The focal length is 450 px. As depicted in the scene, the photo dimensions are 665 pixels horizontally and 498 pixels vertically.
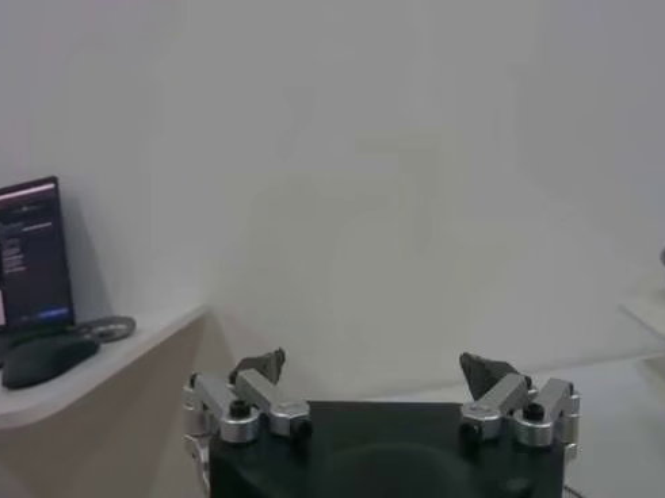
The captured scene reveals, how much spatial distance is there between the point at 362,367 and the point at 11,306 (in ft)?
1.963

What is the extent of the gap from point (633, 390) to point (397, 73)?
0.549 meters

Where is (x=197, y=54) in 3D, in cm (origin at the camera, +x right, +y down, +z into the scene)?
(-21.5, -30.9, 72.6)

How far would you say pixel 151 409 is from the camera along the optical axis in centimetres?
82.8

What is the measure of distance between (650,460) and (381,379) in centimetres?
39.1

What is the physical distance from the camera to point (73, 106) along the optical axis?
2.550ft

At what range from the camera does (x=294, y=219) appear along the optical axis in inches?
28.70

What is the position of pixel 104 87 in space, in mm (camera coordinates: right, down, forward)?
(-377, -268, 762)

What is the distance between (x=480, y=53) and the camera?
647mm

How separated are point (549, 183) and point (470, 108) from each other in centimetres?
16.1

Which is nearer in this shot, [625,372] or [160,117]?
[625,372]

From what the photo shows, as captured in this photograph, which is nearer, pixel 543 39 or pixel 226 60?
pixel 543 39

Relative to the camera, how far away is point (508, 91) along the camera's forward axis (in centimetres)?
64.5

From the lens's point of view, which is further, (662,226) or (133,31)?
(133,31)

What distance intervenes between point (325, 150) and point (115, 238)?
0.401 metres

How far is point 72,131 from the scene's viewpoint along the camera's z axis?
2.572 feet

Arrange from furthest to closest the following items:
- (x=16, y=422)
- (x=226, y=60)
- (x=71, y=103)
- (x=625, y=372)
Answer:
(x=71, y=103) → (x=226, y=60) → (x=625, y=372) → (x=16, y=422)

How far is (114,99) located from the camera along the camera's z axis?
0.762m

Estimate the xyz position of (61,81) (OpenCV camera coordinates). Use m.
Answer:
(-0.455, -0.281, 0.776)

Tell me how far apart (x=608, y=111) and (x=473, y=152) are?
197mm

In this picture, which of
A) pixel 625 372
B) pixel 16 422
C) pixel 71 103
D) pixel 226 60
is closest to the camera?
pixel 16 422

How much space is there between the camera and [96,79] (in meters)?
0.763

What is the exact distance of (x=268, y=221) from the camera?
0.738 m
